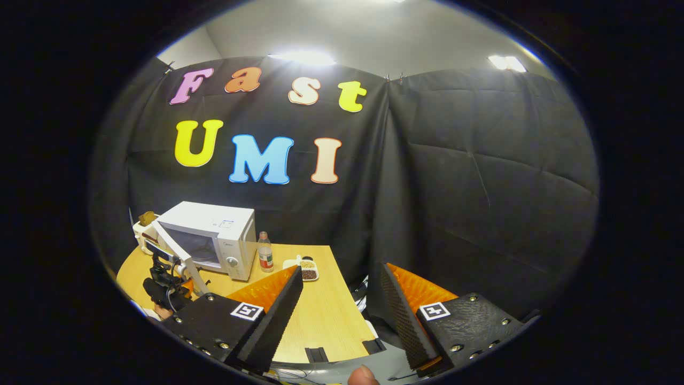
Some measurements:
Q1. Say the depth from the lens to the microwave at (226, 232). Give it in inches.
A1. Roughly 18.2 inches from the viewpoint.

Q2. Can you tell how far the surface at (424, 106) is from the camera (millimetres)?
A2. Roughly 728 millimetres from the viewpoint.

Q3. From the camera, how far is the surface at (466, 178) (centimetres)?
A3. Roughly 53.9 centimetres.

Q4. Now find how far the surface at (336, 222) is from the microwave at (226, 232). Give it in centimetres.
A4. approx 62.7 centimetres

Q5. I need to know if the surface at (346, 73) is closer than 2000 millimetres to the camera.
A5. Yes

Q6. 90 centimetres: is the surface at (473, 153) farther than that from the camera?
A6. No

